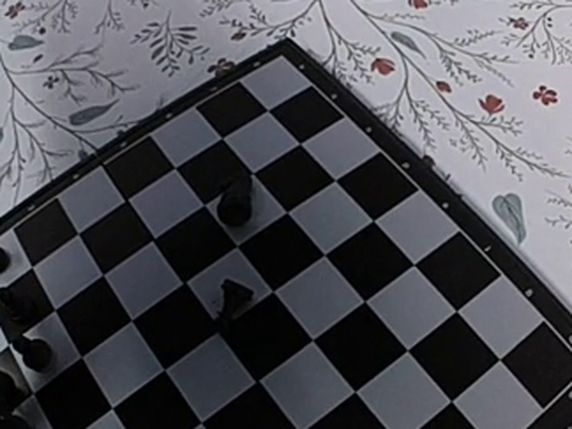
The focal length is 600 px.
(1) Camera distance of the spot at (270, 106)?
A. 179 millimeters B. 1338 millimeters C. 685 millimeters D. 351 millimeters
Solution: D.
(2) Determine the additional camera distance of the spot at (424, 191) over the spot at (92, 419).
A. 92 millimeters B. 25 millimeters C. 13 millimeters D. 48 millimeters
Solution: D.
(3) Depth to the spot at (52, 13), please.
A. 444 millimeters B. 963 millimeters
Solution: A.
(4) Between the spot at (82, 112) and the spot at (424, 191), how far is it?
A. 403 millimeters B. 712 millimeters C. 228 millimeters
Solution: C.
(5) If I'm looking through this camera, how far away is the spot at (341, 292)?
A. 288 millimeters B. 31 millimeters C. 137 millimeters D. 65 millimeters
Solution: A.
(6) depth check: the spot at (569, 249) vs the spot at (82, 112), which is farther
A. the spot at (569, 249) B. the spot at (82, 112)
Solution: B.
